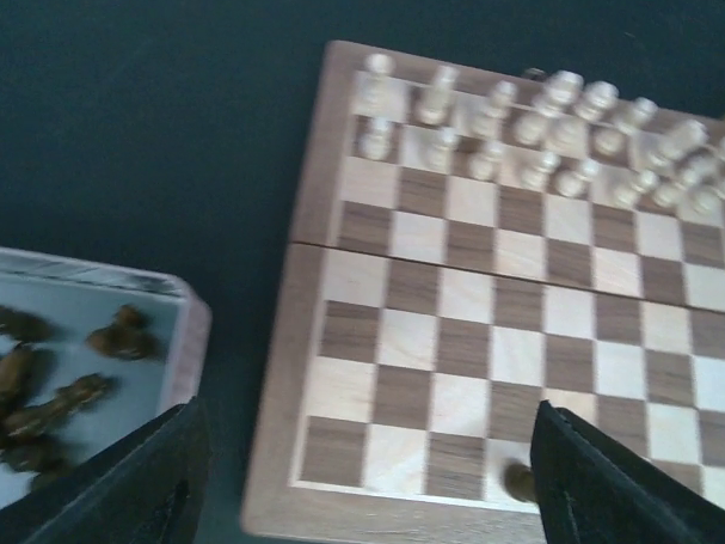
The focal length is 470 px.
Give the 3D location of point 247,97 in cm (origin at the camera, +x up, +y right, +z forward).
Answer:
(11.5, -7.5, 30.7)

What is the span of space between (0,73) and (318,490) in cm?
31.2

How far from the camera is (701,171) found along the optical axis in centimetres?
29.8

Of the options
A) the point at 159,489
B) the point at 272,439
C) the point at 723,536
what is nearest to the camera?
the point at 723,536

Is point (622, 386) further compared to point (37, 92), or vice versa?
point (37, 92)

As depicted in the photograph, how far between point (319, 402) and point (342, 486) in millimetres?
41

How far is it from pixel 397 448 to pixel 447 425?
0.093 feet

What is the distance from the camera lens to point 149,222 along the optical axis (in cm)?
27.4

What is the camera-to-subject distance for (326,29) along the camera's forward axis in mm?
332

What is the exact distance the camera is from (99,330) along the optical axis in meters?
0.237

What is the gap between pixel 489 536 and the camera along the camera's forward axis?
0.740 ft

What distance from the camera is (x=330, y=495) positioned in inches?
8.74

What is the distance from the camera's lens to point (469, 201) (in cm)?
27.7

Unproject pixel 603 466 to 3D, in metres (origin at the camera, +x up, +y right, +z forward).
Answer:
(-0.029, 0.035, 0.068)

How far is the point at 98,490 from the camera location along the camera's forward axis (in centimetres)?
6.1

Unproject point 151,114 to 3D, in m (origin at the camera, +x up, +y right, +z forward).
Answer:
(0.099, -0.133, 0.295)

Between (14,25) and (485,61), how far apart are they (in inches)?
12.50

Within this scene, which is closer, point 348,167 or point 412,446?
point 412,446

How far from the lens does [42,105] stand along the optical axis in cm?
28.7

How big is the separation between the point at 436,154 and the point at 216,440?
20.0 centimetres

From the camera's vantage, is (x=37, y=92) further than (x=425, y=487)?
Yes

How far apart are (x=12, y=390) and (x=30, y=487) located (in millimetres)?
47

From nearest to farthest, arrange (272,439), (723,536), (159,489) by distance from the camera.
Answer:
(723,536) → (159,489) → (272,439)
